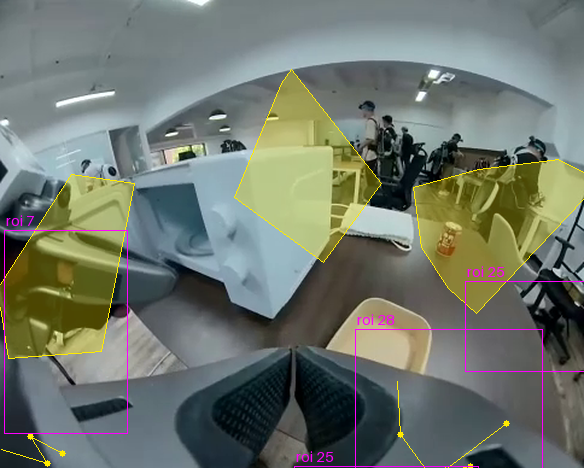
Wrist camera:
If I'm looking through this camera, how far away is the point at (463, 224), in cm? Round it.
241 cm
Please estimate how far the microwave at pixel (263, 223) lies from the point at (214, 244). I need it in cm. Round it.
9 cm
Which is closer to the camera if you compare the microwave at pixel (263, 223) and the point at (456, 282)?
the microwave at pixel (263, 223)
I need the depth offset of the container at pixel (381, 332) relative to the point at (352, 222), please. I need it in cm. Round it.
-34 cm
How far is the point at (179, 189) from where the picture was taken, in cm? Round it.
52 cm
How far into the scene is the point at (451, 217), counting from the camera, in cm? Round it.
267 cm
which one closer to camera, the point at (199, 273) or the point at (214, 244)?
the point at (214, 244)
